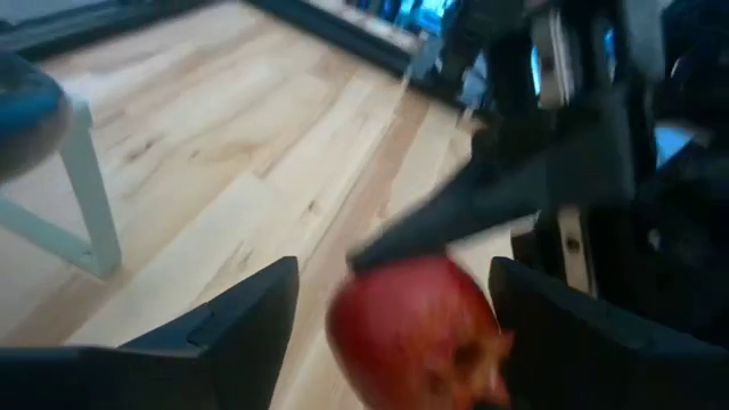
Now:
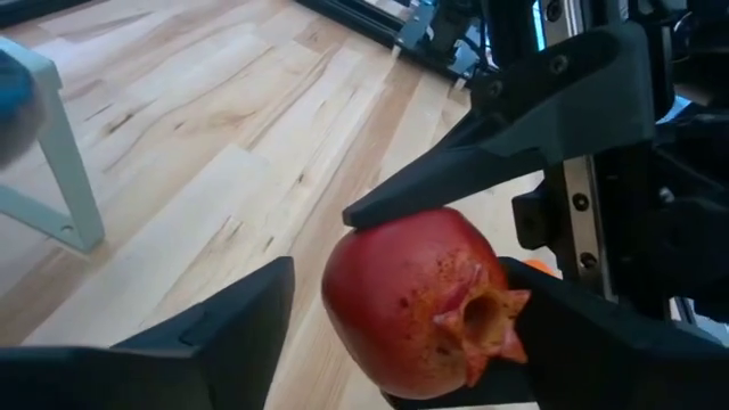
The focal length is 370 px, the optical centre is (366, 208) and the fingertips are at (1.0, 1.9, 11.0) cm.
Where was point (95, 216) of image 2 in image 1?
[113, 242]
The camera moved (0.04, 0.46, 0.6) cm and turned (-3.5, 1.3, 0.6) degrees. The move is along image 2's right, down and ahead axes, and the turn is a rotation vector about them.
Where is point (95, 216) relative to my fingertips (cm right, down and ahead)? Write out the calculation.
Match in image 1: (113, 242)
Lens distortion: small
Without the rotation = (113, 242) rotated by (3.5, -1.3, -0.6) degrees = (102, 222)
Disparity in x = 102 - 95 = 7 px, too small to triangulate
Estimated depth ≈ 22.2 cm
Right of the camera ≈ -16.5 cm
Down from the camera ≈ 0.5 cm
Offset = (right, down, depth) - fingertips = (-16.5, 0.5, 22.2) - (1.0, 1.9, 11.0) = (-17.5, -1.4, 11.2) cm
Would closing now pinch that exact spot? no
